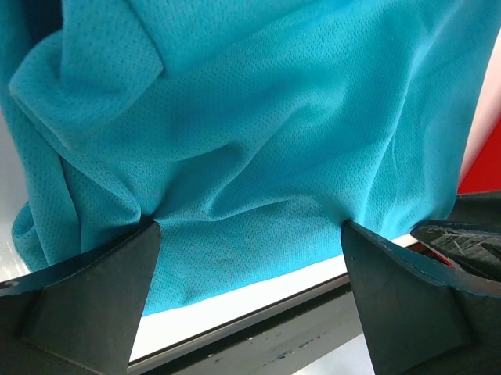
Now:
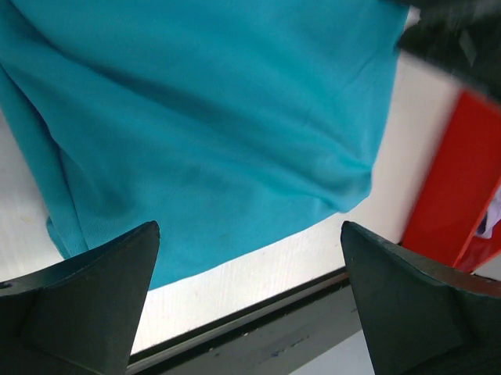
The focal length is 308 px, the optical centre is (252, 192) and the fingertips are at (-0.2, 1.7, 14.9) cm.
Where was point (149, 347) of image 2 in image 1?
[141, 357]
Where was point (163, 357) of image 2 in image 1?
[157, 363]
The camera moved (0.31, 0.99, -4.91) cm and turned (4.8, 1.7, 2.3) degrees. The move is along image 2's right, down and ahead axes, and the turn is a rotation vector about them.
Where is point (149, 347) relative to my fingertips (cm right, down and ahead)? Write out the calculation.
Same point in image 1: (141, 357)
Lens distortion: small
With the camera's turn undone = (141, 357) rotated by (-4.8, -1.7, -2.3) degrees = (132, 399)
Parallax in y = 399 - 347 = 52 px
Pixels from centre = 399 - 192 = 207 px
Depth = (focal length * move down - pixels from centre * move ahead) / parallax = (308 * 0.99 - 207 * (-4.91)) / 52 = (304.92 - (-1016.37)) / 52 = 1321.29 / 52 = 25.4 cm
Right of the camera ~ -8.6 cm
Down from the camera ~ 12.9 cm
From the fingertips = (right, down, depth) - fingertips = (-8.6, 12.9, 25.4) - (-0.2, 1.7, 14.9) = (-8.4, 11.2, 10.5) cm
Is that point where the fingertips would close? no
